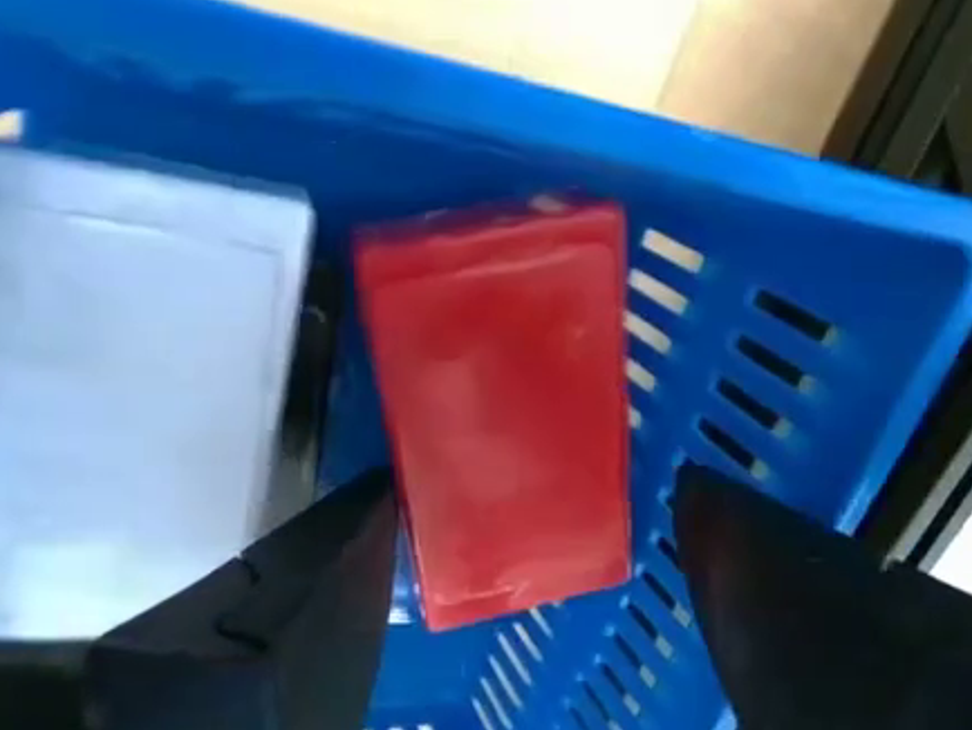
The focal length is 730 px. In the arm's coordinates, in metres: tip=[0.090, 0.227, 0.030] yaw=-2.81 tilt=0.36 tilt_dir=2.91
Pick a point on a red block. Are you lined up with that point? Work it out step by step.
Red block: pixel (496, 390)
Spot straight below the gripper: (533, 493)
Error right in the image: about -0.005 m
Error up in the image: about 0.019 m
Image right, in the arm's axes = (cos(yaw), sin(yaw)) = (cos(-2.81), sin(-2.81)) = (-0.946, -0.326)
Image up, in the arm's axes = (-sin(yaw), cos(yaw)) = (0.326, -0.946)
Move = error right * image right + error up * image up = -0.005 * (-0.946, -0.326) + 0.019 * (0.326, -0.946) = (0.011, -0.016) m
Target = tip + move = (0.090, 0.227) + (0.011, -0.016) = (0.101, 0.211) m
Distance to move = sqrt(0.011^2 + (-0.016)^2) = 0.019 m
Lined up (within 0.02 m)? 0.019 < 0.02, so yes
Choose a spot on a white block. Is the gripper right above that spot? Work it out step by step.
White block: pixel (128, 390)
Spot straight below the gripper: (533, 493)
Error right in the image: about -0.053 m
Error up in the image: about 0.020 m
Image right, in the arm's axes = (cos(yaw), sin(yaw)) = (cos(-2.81), sin(-2.81)) = (-0.946, -0.326)
Image up, in the arm's axes = (-sin(yaw), cos(yaw)) = (0.326, -0.946)
Move = error right * image right + error up * image up = -0.053 * (-0.946, -0.326) + 0.020 * (0.326, -0.946) = (0.057, -0.002) m
Target = tip + move = (0.090, 0.227) + (0.057, -0.002) = (0.147, 0.225) m
Distance to move = sqrt(0.057^2 + (-0.002)^2) = 0.057 m
Lined up (within 0.02 m)? 0.057 >= 0.02, so no
